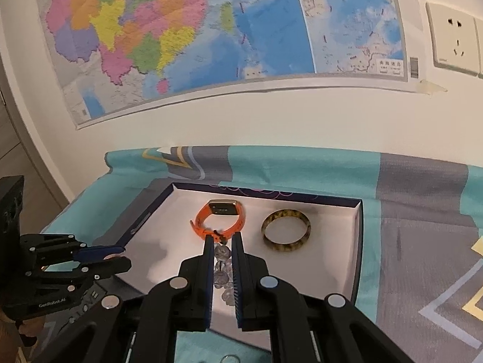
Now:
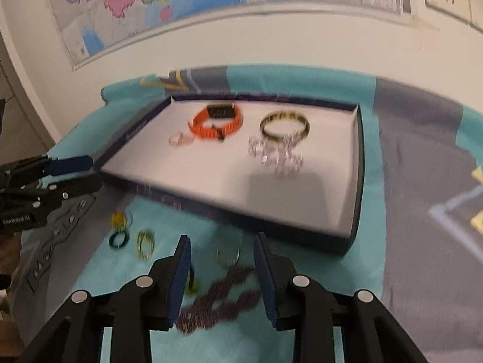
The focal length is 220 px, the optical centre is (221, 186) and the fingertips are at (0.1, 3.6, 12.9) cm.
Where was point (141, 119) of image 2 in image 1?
[144, 212]
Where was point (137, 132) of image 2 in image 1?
[142, 225]
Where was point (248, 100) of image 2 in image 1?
[250, 195]
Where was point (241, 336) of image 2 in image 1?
out of view
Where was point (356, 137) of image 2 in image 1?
[356, 235]
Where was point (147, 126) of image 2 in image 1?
[151, 218]
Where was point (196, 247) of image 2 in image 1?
[203, 356]
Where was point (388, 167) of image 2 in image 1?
[385, 265]
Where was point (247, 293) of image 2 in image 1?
out of view
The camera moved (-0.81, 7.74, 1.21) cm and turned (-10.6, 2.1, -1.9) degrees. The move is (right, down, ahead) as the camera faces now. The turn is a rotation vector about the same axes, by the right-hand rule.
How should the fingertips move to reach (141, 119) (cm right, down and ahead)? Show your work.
Match in image 1: (144, 212)
Lens distortion: too large to triangulate
Depth ≈ 31.3 cm
Right of the camera ≈ -12.4 cm
Down from the camera ≈ -10.3 cm
Offset = (right, down, depth) - fingertips = (-12.4, -10.3, 31.3) - (0.1, 3.6, 12.9) = (-12.5, -13.9, 18.4) cm
Between the fingers? no
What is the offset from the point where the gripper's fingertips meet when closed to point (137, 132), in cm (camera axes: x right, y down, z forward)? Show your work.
Match in image 1: (142, 225)
Lens distortion: too large to triangulate
Depth ≈ 30.9 cm
Right of the camera ≈ -12.7 cm
Down from the camera ≈ -8.2 cm
Offset = (right, down, depth) - fingertips = (-12.7, -8.2, 30.9) - (0.1, 3.6, 12.9) = (-12.8, -11.8, 18.0) cm
Between the fingers? no
